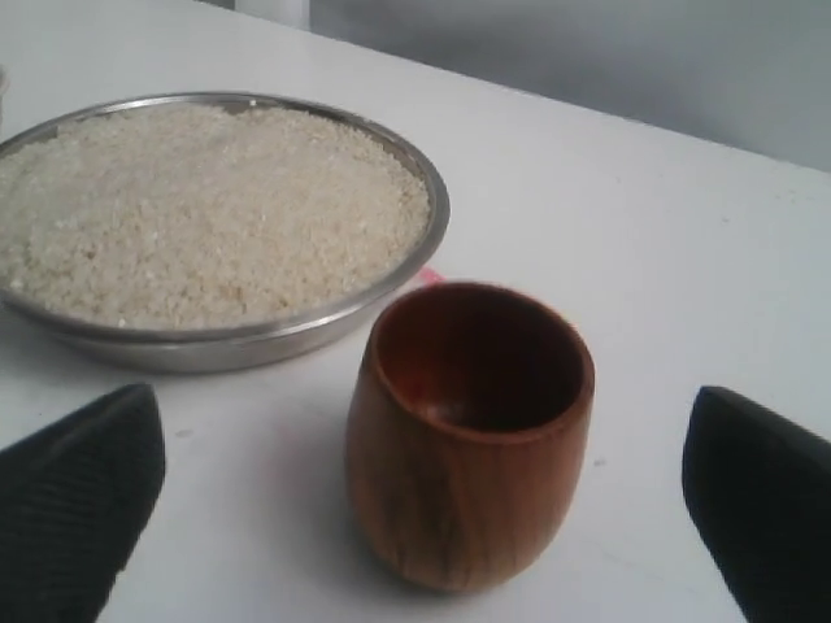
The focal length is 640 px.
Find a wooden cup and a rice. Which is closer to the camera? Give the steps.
Wooden cup: at (469, 344), depth ≈ 22.4 cm
Rice: at (177, 214), depth ≈ 28.0 cm
Compare the depths: 22.4 < 28.0
Closer to the camera: wooden cup
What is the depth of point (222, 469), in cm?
23.9
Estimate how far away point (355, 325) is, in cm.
29.1
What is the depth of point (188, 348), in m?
0.242
